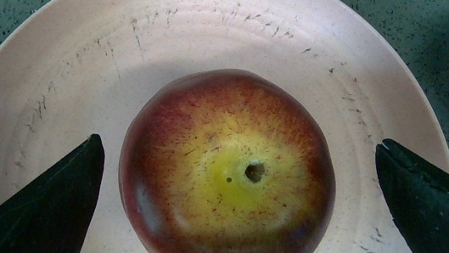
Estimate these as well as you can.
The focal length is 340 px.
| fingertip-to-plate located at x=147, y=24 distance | 0.118 metres |
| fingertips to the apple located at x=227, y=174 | 0.008 metres |
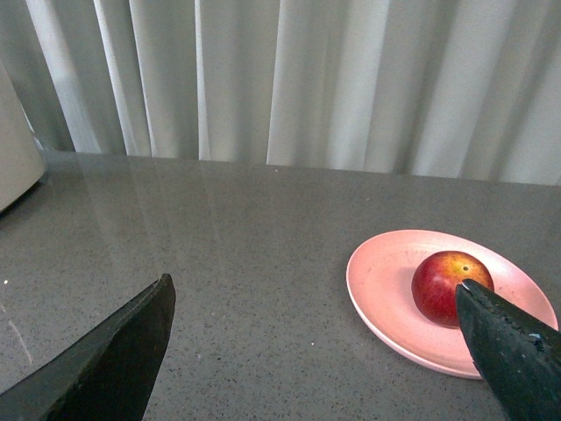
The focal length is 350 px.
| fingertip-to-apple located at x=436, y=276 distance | 0.310 metres |
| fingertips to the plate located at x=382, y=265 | 0.392 metres |
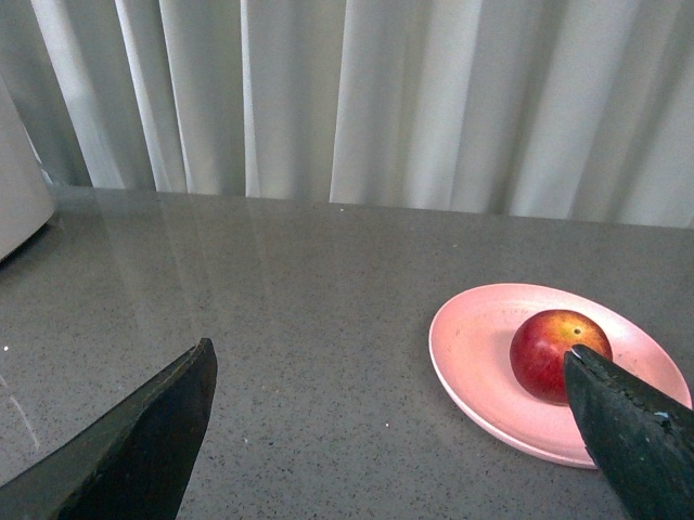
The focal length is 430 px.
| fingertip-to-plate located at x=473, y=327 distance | 0.391 metres |
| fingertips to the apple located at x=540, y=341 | 0.308 metres |
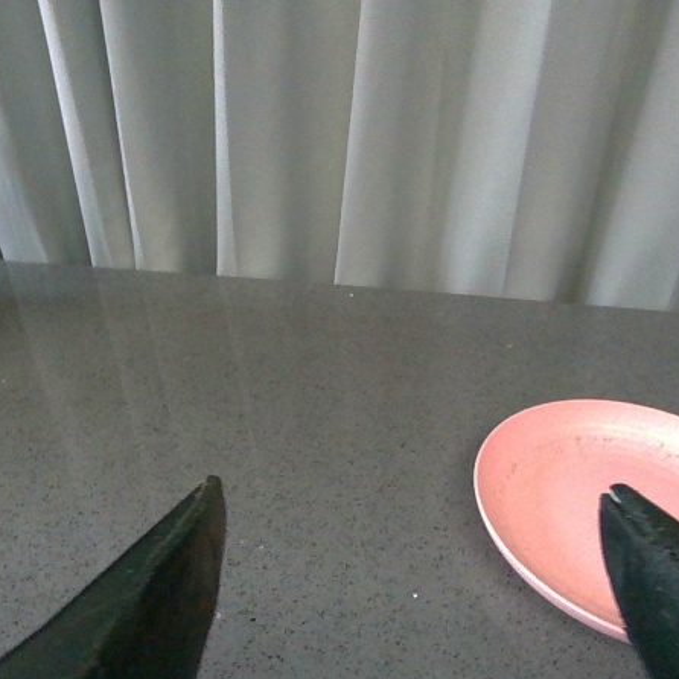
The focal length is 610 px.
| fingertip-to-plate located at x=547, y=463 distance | 0.395 metres |
